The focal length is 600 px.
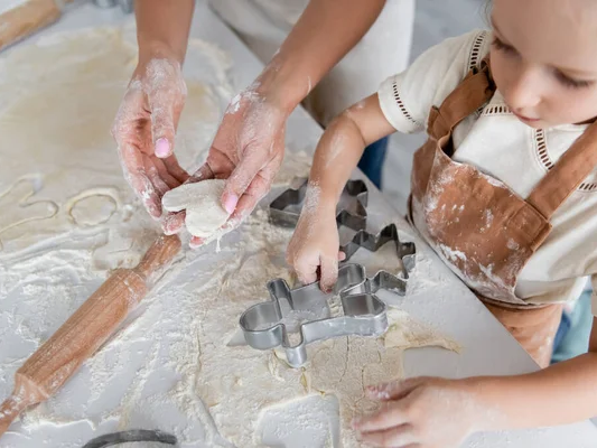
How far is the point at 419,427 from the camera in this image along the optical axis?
658mm

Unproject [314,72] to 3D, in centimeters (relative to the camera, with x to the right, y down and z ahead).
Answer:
(3, -25, 99)

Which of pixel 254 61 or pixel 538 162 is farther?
pixel 254 61

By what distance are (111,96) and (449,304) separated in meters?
0.78

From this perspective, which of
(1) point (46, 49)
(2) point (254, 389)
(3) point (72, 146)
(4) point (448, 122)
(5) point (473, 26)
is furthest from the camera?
(5) point (473, 26)

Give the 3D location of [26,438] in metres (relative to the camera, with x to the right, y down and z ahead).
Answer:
(-0.32, 0.25, 0.72)

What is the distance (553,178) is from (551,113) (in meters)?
0.13

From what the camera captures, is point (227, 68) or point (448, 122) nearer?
point (448, 122)

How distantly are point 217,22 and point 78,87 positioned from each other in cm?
32

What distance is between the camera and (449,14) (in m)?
2.57

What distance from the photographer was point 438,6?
2607 millimetres

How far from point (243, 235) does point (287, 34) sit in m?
0.51

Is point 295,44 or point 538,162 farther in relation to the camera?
point 295,44

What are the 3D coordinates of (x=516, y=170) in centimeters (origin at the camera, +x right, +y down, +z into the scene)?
(30, -7, 81)

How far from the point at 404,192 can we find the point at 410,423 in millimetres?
1365

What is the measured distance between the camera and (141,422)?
0.72 m

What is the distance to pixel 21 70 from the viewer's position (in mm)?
1246

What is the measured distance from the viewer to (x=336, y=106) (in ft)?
4.20

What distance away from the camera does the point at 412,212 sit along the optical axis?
3.42 feet

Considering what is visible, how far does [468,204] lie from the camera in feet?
2.82

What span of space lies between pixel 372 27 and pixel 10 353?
842 millimetres

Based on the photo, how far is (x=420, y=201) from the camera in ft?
3.20

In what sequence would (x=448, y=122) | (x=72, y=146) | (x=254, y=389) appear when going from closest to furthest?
(x=254, y=389), (x=448, y=122), (x=72, y=146)
